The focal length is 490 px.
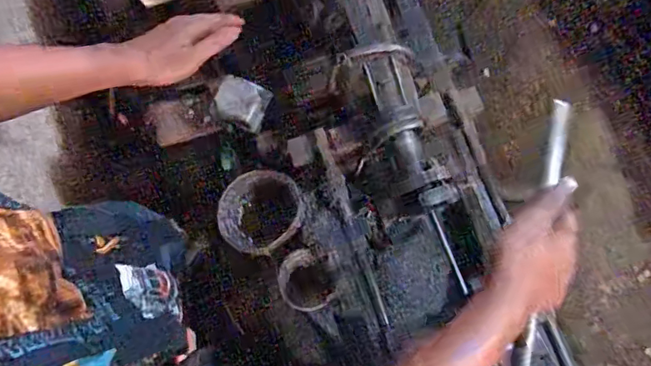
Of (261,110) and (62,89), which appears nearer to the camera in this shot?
(62,89)

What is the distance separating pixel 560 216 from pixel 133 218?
0.54 meters

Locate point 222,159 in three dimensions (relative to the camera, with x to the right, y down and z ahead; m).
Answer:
(-0.160, -0.036, 0.767)

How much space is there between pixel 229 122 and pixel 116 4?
26.65 inches

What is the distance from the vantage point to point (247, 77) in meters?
0.77

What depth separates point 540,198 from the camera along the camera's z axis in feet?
1.43

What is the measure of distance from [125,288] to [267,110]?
0.40m

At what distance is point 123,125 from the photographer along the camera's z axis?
2.390 feet

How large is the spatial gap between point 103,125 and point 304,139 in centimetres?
29.5

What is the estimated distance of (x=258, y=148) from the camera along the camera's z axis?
776mm

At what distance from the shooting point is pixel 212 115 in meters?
0.76

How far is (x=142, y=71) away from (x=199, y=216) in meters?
0.29

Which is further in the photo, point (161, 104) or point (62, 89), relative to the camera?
point (161, 104)

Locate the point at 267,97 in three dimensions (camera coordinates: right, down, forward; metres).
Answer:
(-0.090, -0.133, 0.770)

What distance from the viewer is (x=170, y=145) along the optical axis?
0.75 metres

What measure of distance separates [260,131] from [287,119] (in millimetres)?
46

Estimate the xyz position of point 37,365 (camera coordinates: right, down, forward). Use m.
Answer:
(-0.162, 0.103, 0.276)

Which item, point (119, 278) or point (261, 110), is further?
point (261, 110)

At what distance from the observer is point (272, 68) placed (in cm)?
77.0

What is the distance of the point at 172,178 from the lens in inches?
29.51

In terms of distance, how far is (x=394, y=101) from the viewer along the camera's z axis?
743mm
